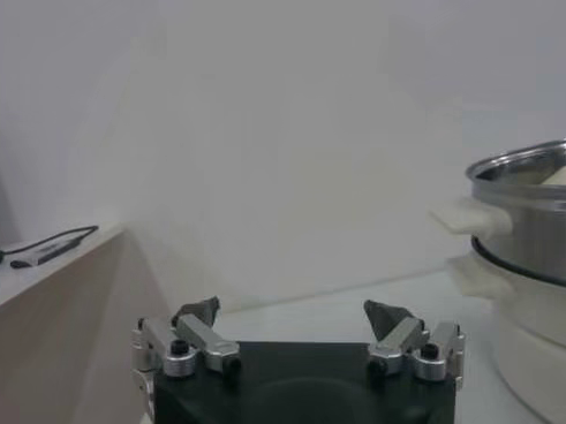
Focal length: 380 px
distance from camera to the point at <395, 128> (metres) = 0.632
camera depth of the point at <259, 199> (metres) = 0.664
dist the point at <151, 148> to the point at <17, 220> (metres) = 0.293
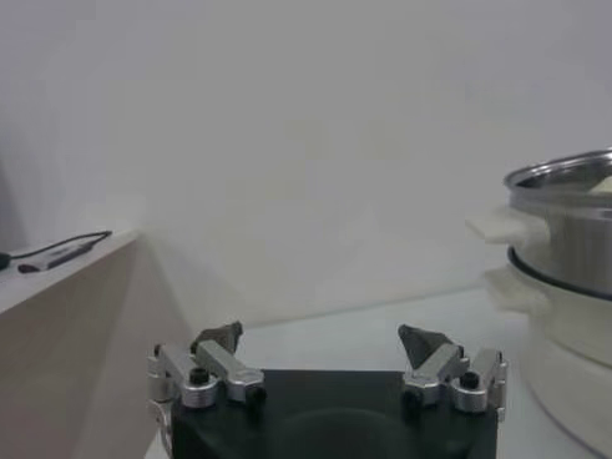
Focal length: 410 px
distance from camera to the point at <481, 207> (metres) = 0.658
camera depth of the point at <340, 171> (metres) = 0.656
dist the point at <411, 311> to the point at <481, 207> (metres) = 0.201
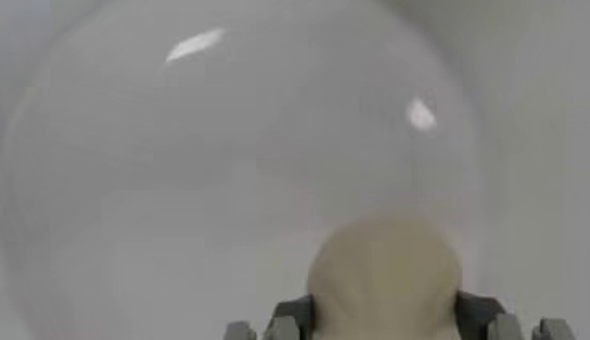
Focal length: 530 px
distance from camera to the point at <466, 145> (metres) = 0.371
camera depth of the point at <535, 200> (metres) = 0.404
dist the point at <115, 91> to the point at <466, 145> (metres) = 0.235
